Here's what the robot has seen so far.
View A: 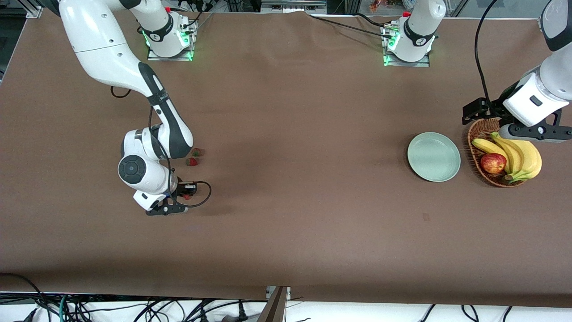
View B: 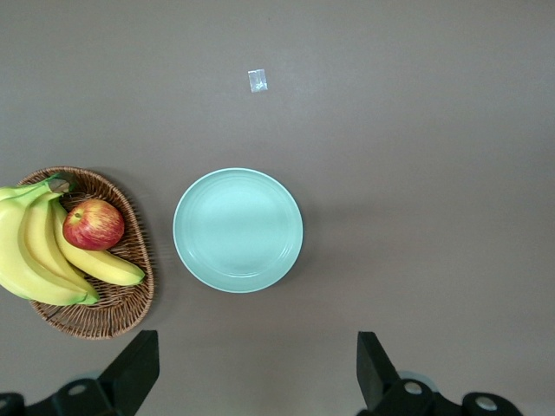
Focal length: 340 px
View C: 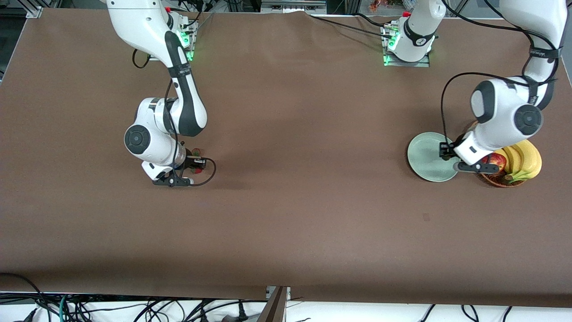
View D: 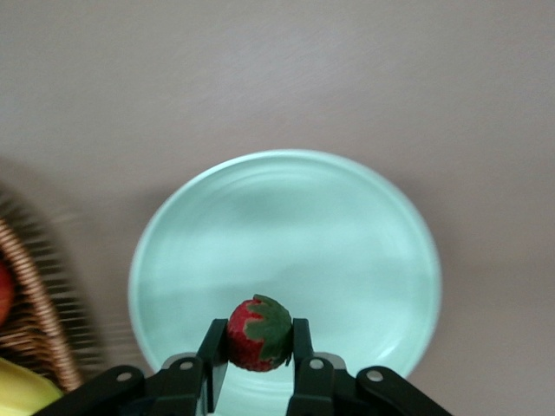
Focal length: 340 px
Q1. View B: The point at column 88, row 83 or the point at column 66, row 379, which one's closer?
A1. the point at column 88, row 83

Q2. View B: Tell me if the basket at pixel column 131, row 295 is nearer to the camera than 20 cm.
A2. no

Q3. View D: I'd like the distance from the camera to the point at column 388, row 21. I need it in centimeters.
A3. around 20.3 cm

